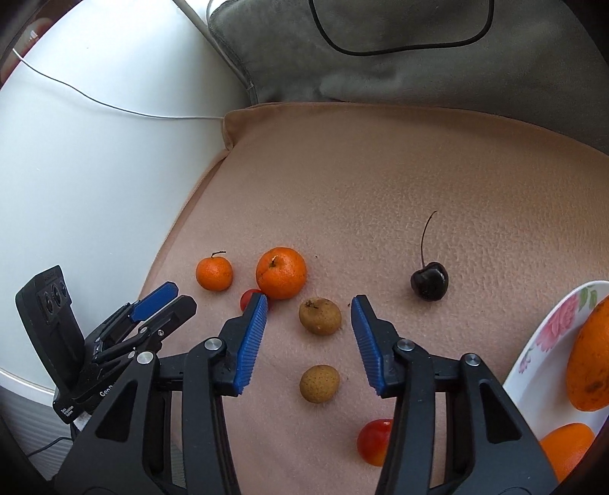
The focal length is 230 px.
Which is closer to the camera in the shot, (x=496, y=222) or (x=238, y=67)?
(x=496, y=222)

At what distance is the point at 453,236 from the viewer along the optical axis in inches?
5.83

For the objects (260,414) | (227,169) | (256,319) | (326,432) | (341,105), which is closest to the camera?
(256,319)

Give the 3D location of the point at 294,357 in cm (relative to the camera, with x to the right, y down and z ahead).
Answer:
(-0.9, 8.7, 16.1)

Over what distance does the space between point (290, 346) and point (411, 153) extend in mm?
197

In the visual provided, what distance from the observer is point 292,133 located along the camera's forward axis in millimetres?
282

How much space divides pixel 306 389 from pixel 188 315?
10.5 centimetres

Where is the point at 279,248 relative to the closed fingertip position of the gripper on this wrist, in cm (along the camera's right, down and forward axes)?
(-2.2, -3.1, 5.3)

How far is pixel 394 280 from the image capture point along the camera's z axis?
156 millimetres

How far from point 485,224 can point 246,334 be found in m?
0.172

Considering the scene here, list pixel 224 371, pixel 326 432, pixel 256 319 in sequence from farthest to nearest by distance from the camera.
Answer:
pixel 326 432, pixel 256 319, pixel 224 371

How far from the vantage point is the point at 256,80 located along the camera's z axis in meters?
0.285

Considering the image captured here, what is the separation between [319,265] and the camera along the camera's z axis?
0.189 metres

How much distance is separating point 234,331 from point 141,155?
0.285 m

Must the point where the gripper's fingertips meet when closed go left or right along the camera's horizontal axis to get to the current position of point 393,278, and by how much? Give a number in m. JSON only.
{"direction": "right", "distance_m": 0.061}

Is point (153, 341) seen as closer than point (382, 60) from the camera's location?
Yes

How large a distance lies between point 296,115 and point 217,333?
279 mm

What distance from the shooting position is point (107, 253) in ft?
0.766

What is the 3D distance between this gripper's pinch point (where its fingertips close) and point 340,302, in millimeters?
46

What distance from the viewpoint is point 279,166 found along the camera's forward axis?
0.872ft

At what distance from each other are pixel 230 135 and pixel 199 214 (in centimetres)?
13.6

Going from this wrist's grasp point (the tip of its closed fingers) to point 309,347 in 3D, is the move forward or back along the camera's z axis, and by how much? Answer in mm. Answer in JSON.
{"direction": "forward", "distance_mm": 32}

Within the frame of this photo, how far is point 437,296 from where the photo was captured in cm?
12.8

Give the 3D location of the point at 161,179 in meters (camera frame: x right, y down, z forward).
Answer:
(-0.203, -0.087, 0.275)

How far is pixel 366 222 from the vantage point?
0.612 feet

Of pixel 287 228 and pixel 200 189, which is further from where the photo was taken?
pixel 200 189

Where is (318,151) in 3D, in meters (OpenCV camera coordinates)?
(0.013, -0.099, 0.247)
